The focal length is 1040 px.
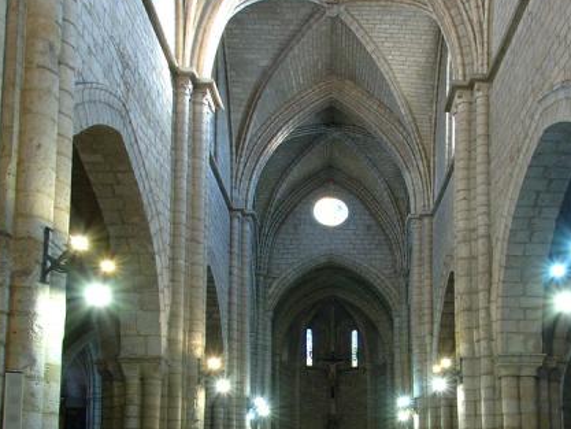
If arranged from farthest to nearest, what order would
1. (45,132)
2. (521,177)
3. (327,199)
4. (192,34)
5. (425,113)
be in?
1. (327,199)
2. (425,113)
3. (192,34)
4. (521,177)
5. (45,132)

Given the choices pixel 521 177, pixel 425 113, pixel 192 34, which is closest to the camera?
pixel 521 177

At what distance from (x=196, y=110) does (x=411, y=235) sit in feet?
50.9

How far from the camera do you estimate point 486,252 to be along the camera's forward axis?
20140mm

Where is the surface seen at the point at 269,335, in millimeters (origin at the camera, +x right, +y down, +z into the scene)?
(-656, 4900, 42552)

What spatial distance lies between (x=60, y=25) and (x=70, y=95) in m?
0.75

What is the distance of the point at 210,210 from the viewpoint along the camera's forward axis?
26.7m

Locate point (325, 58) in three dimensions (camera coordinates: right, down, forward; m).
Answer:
(1.26, -4.92, 32.83)

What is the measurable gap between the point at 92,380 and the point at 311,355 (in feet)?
60.6

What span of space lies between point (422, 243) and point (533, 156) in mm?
16928

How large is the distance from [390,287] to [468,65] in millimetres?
21486

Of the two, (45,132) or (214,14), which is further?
(214,14)

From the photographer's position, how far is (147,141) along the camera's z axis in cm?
1793

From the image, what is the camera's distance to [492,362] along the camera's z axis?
19.5 meters

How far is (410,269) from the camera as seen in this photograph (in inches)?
1557

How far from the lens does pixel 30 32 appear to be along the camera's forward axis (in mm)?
10903

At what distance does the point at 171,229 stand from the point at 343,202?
23.5m

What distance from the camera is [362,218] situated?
4326 centimetres

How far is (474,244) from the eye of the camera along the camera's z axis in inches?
836

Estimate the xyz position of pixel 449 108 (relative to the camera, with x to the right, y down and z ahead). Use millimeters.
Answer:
(3707, -2380, 23348)

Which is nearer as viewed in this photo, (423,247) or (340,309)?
(423,247)

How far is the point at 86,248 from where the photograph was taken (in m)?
18.5

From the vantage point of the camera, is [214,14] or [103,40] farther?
[214,14]
